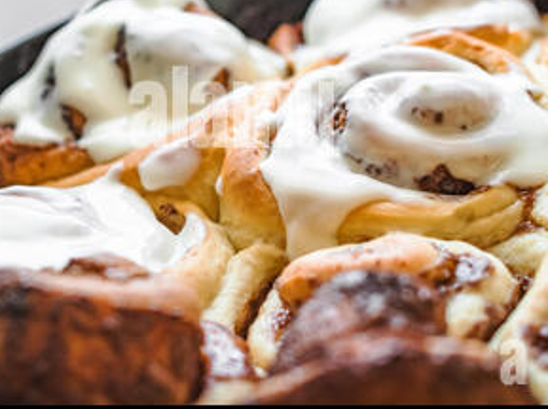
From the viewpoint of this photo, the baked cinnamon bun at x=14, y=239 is 348 mm away.
